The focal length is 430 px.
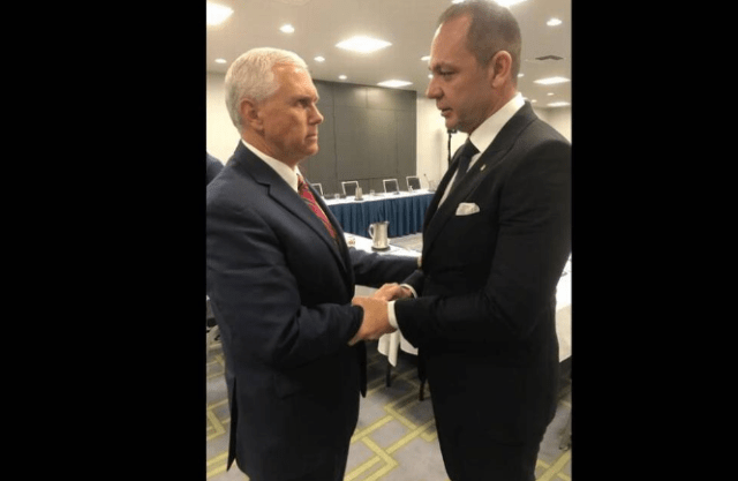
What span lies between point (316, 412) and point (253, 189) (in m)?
0.61

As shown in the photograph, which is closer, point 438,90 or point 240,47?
point 438,90

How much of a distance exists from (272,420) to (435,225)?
2.15 feet

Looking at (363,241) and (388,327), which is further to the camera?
(363,241)

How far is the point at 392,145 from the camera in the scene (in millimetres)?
11992

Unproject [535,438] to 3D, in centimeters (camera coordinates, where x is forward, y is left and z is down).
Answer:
(112, -43, 51)

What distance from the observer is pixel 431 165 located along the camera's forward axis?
43.9 feet

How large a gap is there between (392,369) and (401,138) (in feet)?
32.0

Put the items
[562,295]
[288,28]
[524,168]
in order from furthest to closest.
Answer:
[288,28], [562,295], [524,168]

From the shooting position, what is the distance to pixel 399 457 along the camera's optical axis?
2.27 metres

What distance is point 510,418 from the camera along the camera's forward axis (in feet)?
3.53

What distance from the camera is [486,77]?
1021 millimetres

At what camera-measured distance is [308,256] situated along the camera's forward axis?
1.07 m

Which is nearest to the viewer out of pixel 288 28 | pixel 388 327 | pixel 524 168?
pixel 524 168

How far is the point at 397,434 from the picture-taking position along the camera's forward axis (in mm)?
2479

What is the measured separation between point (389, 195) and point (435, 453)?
680cm

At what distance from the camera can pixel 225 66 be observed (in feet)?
27.5

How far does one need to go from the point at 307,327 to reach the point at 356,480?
1469 millimetres

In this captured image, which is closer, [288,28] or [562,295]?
[562,295]

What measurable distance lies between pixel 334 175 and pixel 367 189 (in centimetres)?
112

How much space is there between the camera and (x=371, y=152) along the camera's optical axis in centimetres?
1148

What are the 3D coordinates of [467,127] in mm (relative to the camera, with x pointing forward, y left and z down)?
(1115, -253, -290)

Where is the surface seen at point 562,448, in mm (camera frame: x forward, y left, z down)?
(2316, -1031, 1108)
